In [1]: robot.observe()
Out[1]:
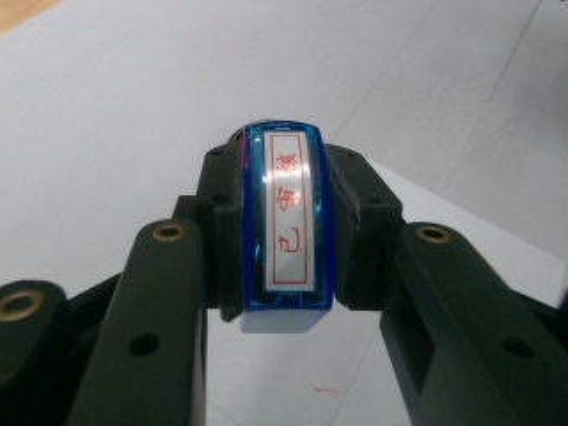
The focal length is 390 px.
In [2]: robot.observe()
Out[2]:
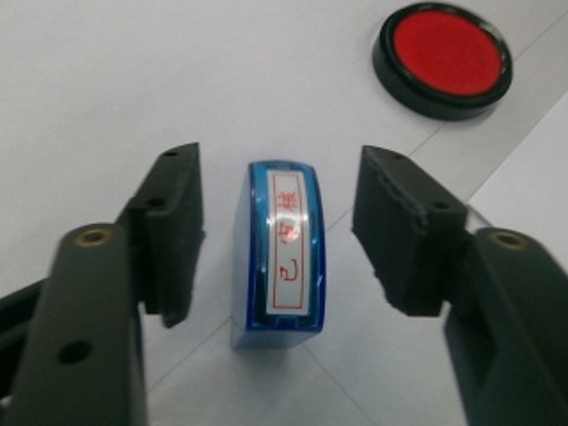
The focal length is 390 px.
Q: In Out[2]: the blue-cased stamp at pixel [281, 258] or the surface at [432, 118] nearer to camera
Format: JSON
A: {"result": "blue-cased stamp at pixel [281, 258]"}
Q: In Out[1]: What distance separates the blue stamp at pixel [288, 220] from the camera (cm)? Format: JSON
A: {"result_cm": 8.7}
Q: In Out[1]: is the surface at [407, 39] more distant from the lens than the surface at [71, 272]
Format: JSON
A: {"result": true}
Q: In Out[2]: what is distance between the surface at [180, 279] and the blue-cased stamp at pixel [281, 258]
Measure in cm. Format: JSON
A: {"result_cm": 2.5}
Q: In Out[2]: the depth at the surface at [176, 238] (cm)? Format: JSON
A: {"result_cm": 8.0}
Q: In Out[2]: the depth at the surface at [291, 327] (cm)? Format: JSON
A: {"result_cm": 9.6}
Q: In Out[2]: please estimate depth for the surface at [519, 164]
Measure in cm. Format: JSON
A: {"result_cm": 19.2}
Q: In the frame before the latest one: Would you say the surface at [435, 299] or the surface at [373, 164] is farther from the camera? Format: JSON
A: {"result": "surface at [373, 164]"}
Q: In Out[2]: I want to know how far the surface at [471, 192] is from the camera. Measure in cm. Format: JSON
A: {"result_cm": 18.1}
